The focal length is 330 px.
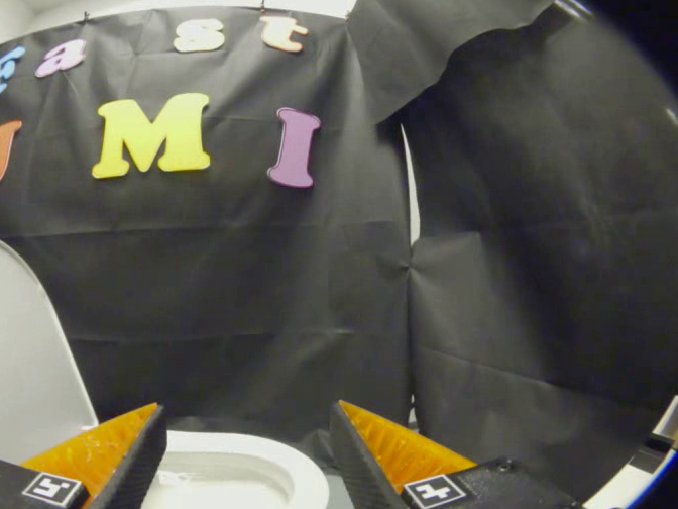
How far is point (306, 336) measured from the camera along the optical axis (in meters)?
1.08

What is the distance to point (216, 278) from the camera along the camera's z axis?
38.14 inches

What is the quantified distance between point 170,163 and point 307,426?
117.5 cm

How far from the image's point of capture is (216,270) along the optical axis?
3.175ft

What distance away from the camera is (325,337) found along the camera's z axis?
42.73 inches

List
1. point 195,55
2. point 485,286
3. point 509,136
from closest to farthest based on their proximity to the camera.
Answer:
point 509,136
point 485,286
point 195,55

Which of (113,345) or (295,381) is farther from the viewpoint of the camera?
(295,381)

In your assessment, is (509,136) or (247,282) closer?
(509,136)

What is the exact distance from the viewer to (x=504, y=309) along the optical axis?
25.97 inches

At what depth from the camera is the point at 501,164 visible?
63.8cm

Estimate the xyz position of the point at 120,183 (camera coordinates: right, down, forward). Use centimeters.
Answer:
(-66.7, -28.0, 83.6)

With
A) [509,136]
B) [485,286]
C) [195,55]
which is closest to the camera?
[509,136]

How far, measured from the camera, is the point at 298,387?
1.07 metres

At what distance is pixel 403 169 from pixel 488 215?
0.39 meters

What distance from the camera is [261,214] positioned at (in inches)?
39.74

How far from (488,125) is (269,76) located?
2.541ft

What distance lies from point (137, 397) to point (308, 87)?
56.27 inches

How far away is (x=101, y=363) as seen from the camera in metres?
0.83

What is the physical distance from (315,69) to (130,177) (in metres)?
0.81

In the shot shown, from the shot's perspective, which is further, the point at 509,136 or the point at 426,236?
the point at 426,236

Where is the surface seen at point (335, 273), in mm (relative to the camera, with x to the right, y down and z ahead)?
(-11, 71, 1093)

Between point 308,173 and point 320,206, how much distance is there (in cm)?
13.4

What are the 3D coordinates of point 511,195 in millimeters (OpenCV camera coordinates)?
(389, -153, 633)
